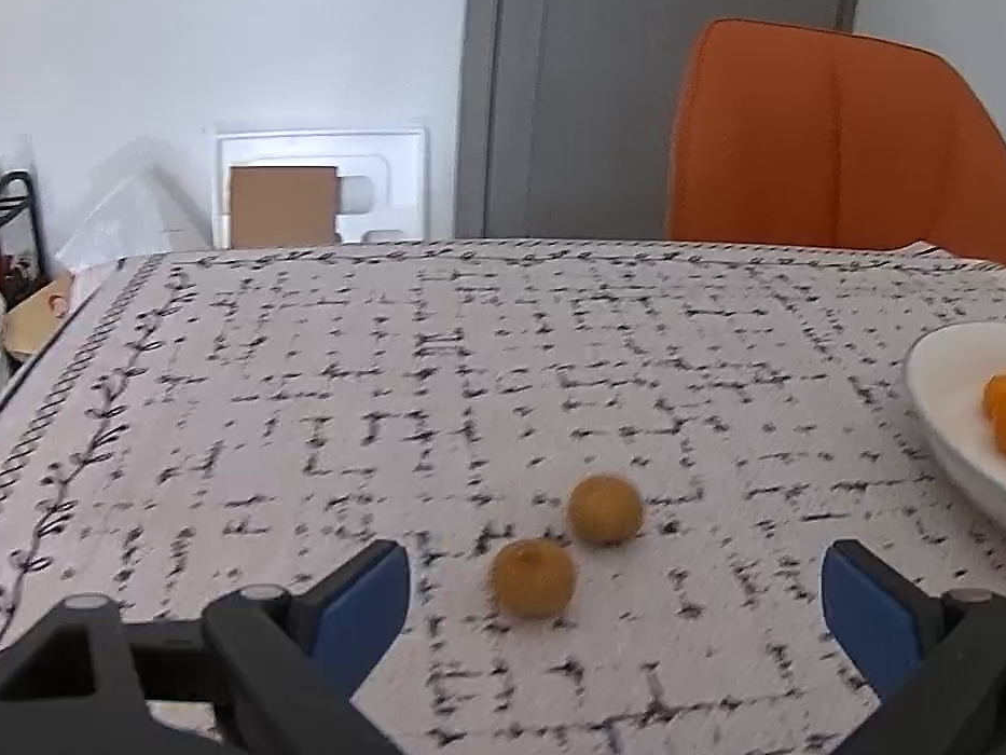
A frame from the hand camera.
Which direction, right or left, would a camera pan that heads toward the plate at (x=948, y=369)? right
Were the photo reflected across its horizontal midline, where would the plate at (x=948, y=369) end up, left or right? right
